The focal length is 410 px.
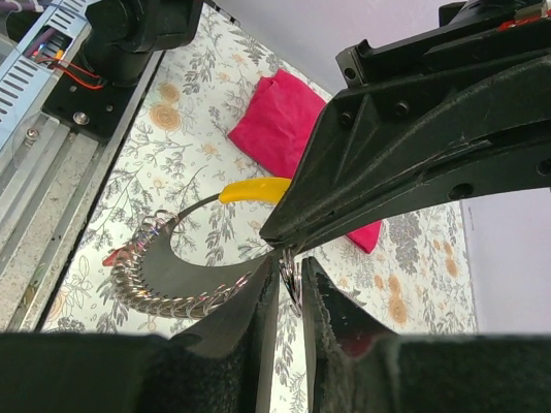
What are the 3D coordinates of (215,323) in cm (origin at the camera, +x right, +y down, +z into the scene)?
(-1.3, 2.5, 8.6)

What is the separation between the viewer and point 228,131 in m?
0.566

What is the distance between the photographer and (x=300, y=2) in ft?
2.286

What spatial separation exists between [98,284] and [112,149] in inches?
5.99

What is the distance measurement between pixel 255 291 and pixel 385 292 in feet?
1.868

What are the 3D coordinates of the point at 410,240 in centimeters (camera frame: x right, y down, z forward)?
(24.8, 6.2, 73.2)

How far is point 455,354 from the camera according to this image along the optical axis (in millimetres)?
32

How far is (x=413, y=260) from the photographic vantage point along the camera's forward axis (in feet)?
2.341

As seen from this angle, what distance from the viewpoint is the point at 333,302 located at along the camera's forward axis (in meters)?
0.098

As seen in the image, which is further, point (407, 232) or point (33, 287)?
point (407, 232)

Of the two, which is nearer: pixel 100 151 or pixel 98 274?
pixel 98 274

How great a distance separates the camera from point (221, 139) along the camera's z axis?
1.813 feet

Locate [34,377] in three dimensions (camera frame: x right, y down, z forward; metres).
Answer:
(-0.019, 0.014, 0.033)

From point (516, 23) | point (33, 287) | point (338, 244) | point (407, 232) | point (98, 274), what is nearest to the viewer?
point (516, 23)

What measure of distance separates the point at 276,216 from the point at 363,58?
0.086 m

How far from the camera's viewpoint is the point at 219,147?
54.5 cm

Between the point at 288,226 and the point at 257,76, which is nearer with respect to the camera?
the point at 288,226

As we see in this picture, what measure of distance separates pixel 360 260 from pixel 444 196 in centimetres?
47.5

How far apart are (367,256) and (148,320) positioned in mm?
365

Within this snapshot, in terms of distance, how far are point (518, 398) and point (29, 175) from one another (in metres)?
0.440

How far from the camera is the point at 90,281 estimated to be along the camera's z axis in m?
0.384

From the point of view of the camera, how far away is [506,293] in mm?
768

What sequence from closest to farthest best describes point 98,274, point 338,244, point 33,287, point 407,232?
point 33,287 < point 98,274 < point 338,244 < point 407,232
